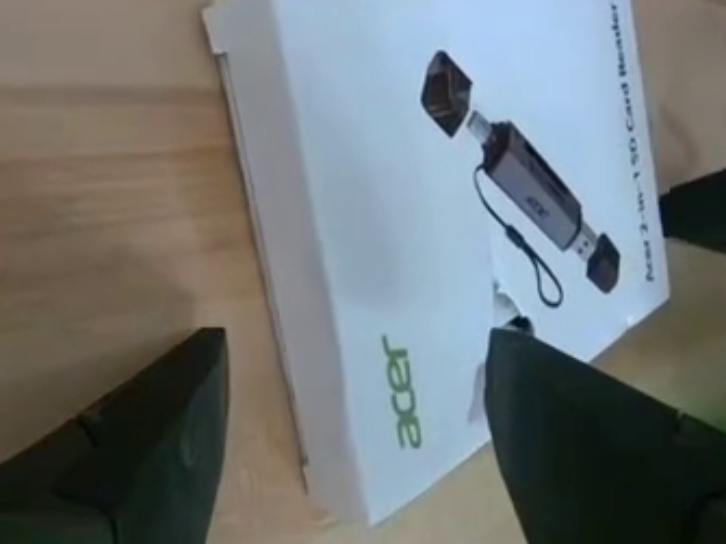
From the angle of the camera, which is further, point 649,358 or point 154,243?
point 649,358

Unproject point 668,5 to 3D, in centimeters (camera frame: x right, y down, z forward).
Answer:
(9.0, -7.9, 21.4)

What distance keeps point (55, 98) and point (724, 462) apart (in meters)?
0.082

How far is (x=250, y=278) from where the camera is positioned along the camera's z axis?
0.106 meters

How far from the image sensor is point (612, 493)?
0.244 ft

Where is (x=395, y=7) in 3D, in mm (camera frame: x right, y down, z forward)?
(5, -42, 111)

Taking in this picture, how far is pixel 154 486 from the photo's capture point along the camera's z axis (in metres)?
0.069

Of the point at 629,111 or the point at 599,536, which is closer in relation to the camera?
the point at 599,536

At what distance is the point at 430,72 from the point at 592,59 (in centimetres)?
5.8

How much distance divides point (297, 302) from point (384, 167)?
0.025m

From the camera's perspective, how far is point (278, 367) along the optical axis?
0.110 m

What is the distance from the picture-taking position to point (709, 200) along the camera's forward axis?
18.3 centimetres

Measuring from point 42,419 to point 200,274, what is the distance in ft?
0.094

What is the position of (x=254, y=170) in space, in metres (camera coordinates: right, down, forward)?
(-0.016, -0.015, 0.102)

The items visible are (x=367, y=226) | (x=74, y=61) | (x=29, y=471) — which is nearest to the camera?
(x=29, y=471)

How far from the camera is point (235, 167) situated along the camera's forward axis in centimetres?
10.4

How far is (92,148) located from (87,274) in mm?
16

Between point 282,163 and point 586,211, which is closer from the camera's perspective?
point 282,163

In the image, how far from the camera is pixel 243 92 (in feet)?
0.326

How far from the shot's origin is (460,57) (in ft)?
0.406

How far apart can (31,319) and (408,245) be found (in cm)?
5.8

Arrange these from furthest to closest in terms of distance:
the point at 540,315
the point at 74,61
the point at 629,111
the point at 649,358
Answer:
1. the point at 649,358
2. the point at 629,111
3. the point at 540,315
4. the point at 74,61

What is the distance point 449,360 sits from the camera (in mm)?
121
